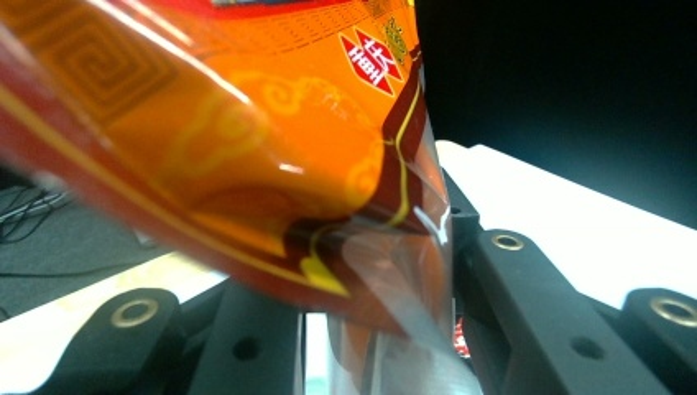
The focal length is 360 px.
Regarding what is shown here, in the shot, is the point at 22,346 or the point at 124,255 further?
the point at 124,255

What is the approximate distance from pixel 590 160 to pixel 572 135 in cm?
7.5

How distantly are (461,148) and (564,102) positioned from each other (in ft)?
1.423

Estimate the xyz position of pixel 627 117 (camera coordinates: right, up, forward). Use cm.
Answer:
(61.2, 17.6, 77.7)

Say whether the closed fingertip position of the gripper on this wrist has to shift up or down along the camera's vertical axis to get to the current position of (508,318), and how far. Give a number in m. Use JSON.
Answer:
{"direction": "down", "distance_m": 0.025}

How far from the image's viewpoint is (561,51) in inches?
33.77

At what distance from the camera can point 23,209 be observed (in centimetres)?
144.0

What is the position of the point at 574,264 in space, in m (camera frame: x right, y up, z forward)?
(0.261, -0.077, 0.409)

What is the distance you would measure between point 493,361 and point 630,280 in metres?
0.436

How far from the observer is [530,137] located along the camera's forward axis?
97.1cm

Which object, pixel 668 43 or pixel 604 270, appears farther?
pixel 668 43

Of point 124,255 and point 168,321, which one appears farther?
point 124,255

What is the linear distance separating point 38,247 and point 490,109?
163.0 cm

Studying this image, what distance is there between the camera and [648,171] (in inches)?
29.67

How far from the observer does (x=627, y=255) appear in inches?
16.80

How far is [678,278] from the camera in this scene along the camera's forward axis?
398 millimetres

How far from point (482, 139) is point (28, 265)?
5.161 feet

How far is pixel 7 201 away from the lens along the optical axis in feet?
4.842

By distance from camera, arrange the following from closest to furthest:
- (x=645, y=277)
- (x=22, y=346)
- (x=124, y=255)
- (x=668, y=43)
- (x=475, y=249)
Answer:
(x=475, y=249)
(x=22, y=346)
(x=645, y=277)
(x=668, y=43)
(x=124, y=255)

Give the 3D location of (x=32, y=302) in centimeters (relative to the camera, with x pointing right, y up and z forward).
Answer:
(-97.4, -32.1, 109.1)

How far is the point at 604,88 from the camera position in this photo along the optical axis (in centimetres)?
80.1

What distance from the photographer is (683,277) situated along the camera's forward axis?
40.0 cm

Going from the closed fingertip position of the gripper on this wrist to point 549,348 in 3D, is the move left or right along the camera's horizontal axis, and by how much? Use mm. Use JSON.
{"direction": "right", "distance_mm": 23}

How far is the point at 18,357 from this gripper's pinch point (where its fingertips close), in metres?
0.347

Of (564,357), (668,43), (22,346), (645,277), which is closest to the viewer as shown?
(564,357)

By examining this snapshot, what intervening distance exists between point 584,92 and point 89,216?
1.765 m

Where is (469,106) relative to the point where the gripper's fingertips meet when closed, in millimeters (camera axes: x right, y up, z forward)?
(376, 284, 1015)
